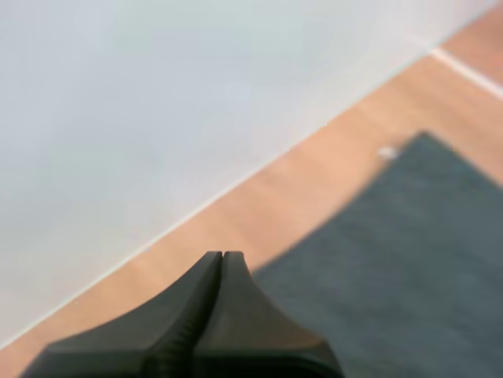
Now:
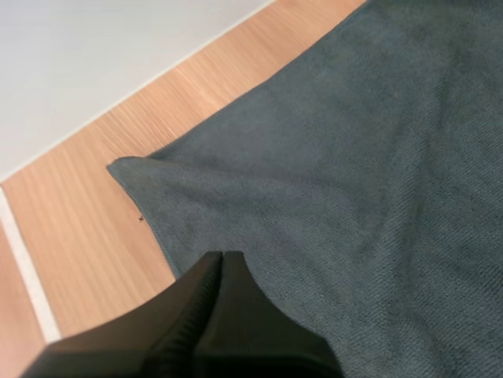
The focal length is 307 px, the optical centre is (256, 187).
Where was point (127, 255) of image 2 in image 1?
out of view
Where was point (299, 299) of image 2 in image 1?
out of view
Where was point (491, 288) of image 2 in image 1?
out of view
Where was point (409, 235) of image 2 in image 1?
out of view
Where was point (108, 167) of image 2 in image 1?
out of view
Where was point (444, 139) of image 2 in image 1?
out of view
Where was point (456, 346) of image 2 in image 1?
out of view
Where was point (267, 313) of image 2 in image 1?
on the gripper
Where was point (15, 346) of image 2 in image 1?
out of view
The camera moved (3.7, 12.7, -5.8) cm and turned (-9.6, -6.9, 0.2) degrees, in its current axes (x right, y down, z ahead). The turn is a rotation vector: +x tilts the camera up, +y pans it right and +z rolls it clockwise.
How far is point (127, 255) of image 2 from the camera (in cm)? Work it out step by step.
Match in image 1: out of view, so can't triangulate
Depth by eye ≈ 24.6 cm
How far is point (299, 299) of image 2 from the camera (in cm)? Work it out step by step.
Match in image 1: out of view, so can't triangulate
Depth by eye ≈ 21.6 cm
